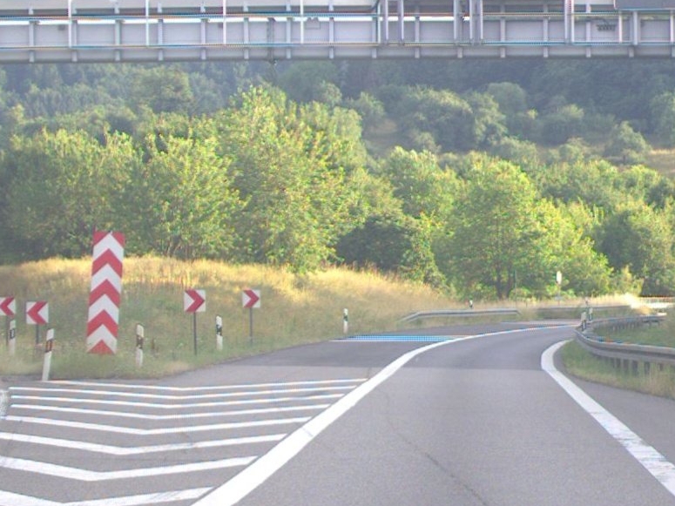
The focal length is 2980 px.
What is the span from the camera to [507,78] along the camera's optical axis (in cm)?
5222

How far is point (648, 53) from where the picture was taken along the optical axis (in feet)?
172

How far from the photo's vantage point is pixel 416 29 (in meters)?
52.3

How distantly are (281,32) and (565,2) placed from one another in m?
5.02

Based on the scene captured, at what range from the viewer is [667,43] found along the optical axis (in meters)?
52.1

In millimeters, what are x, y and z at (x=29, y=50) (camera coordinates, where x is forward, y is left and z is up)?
(52830, 5396, 3521)

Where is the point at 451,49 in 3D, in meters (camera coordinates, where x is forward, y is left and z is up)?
(52.46, -2.01, 3.56)

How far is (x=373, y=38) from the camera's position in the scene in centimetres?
5256

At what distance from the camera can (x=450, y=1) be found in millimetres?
51932

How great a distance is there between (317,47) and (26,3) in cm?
516

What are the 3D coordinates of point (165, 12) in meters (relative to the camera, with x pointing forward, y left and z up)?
(52.71, 3.00, 4.18)

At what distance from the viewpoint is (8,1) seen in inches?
2080

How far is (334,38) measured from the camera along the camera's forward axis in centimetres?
5260

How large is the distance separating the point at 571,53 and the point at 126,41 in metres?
7.81

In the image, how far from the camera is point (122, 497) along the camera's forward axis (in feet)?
77.8
